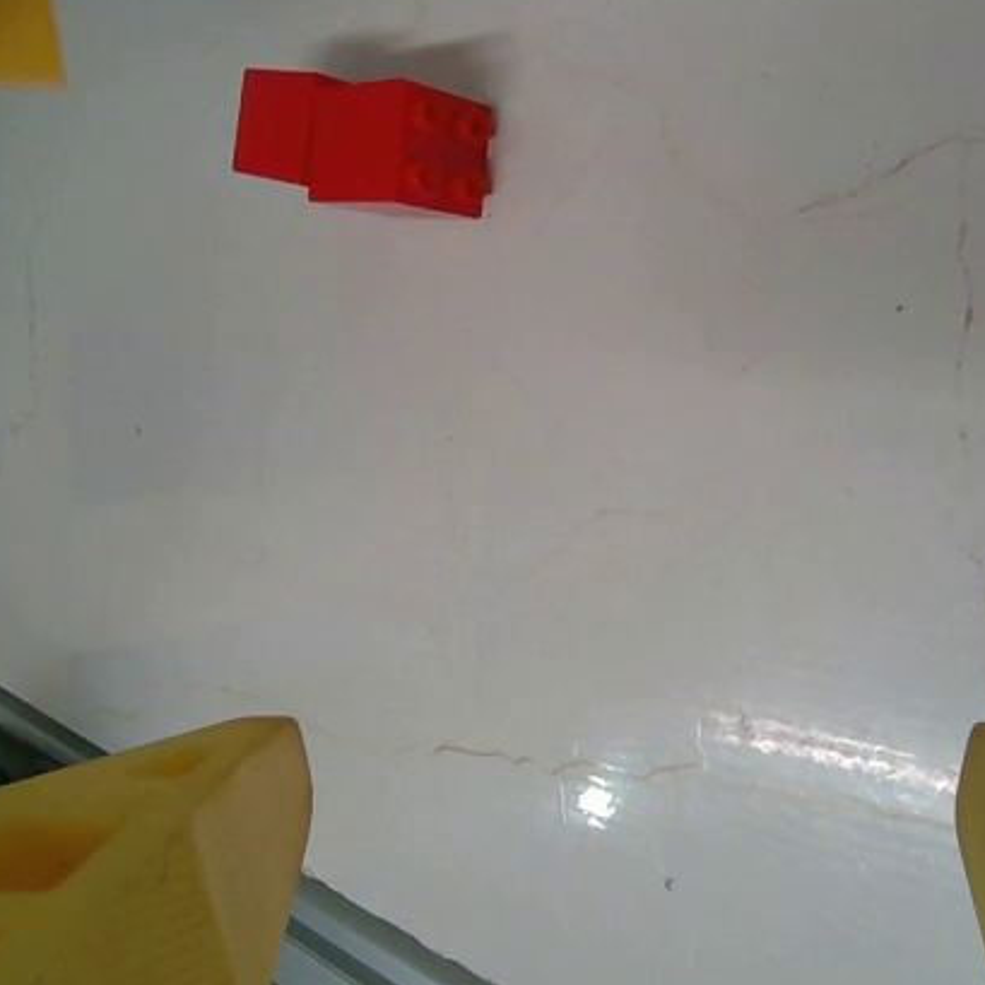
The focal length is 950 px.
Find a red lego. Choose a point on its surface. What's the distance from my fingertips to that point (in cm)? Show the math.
Where the fingertips would meet: at (635, 767), depth ≈ 9.4 cm
Red lego: at (388, 140), depth ≈ 24.4 cm
Ahead = object depth − fingertip depth = 24.4 − 9.4 = 15.0 cm
Right of the fingertips ≈ -6.1 cm
Down from the fingertips ≈ -10.8 cm
Total distance = √(ahead² + right² + down²) = √(15.0² + (-6.1)² + (-10.8)²) = 19.5 cm
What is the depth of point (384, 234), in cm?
29.5
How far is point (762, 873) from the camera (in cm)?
21.7
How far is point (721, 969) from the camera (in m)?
0.225
